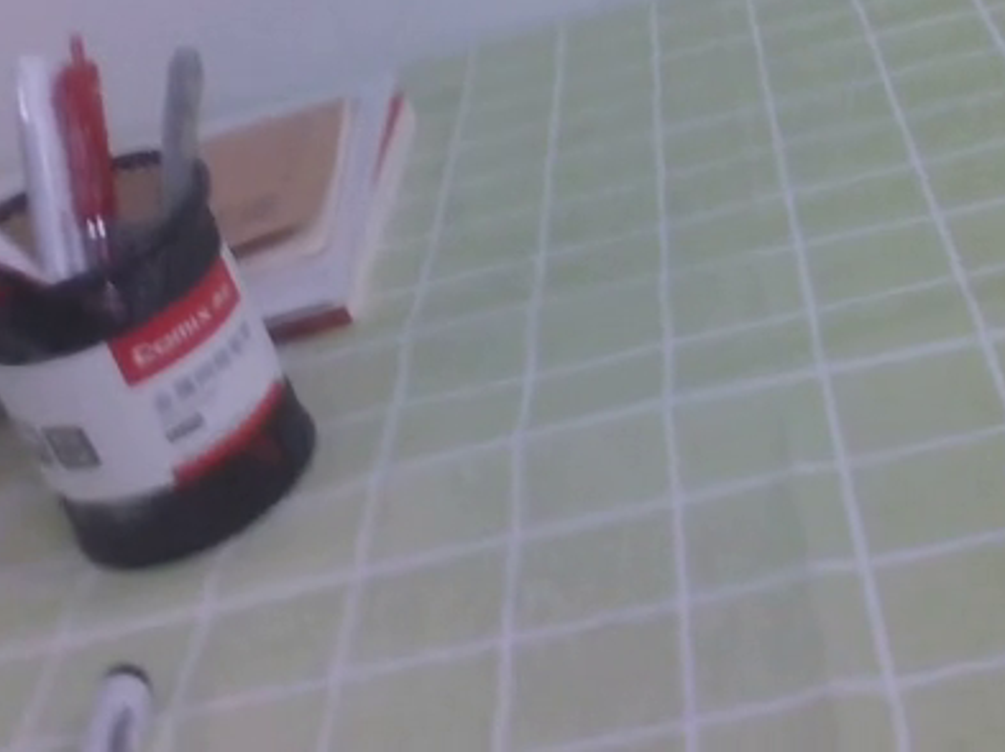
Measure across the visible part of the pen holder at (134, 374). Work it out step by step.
Real span ~ 7.6 cm
Edge pixels: (25, 441), (248, 301)
Span in the image = sqrt((248 - 25)**2 + (441 - 301)**2) = 263 px
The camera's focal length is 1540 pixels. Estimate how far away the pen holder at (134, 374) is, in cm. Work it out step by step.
Distance = focal length * real span / span in the image = 1540 * 7.6 / 263 = 44.5 cm
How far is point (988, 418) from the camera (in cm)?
41.2
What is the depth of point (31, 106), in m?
0.493
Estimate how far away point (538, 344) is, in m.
0.513
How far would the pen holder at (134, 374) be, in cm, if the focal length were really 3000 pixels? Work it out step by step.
Distance = focal length * real span / span in the image = 3000 * 7.6 / 263 = 86.7 cm
